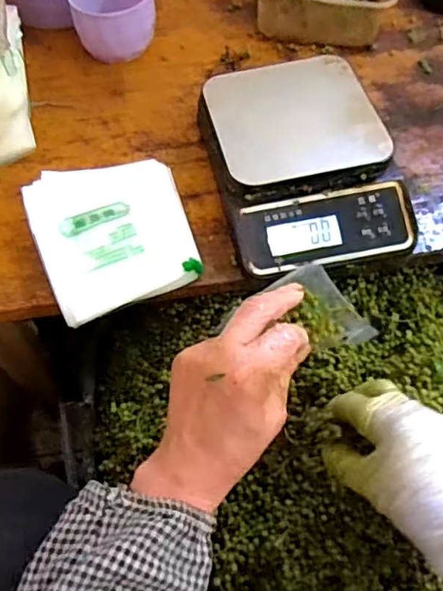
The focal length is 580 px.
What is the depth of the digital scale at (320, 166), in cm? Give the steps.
Opposite edges: (275, 64), (334, 265)
Actual span ≈ 19.0 cm
Apparent span = √((334 - 275)² + (265 - 64)²) = 209 px
Distance from the camera = focal length × actual span / apparent span = 580 × 19.0 / 209 = 52.7 cm
